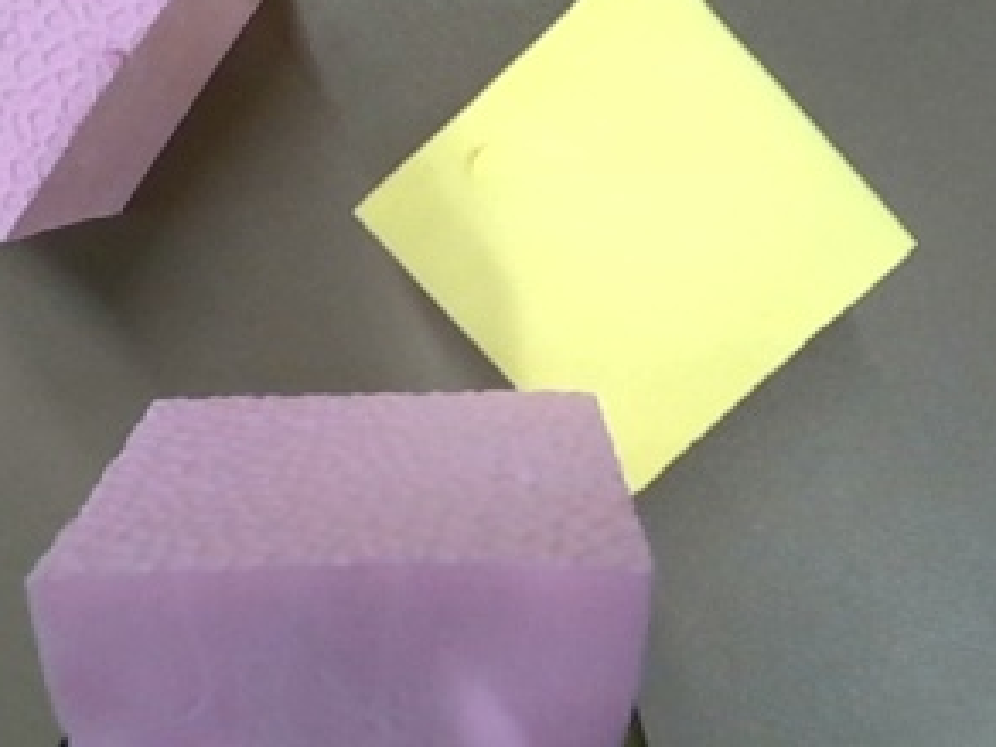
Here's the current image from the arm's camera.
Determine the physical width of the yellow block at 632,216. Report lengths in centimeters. I'd say 6.0 cm.
